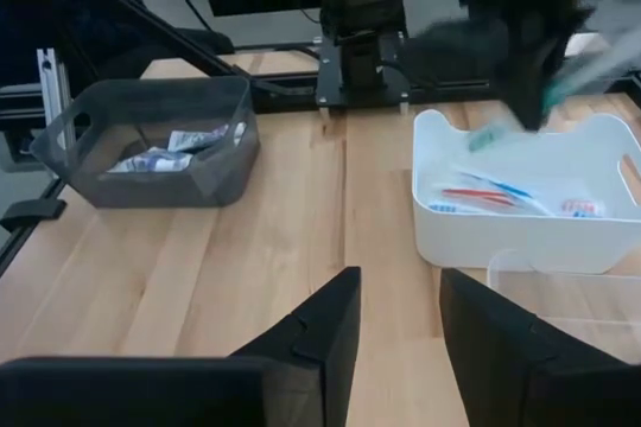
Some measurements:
What lateral offset do the fingertips have to make up to be aligned with the white tray at pixel [541, 231]?
About 11.9 cm to the right, I think.
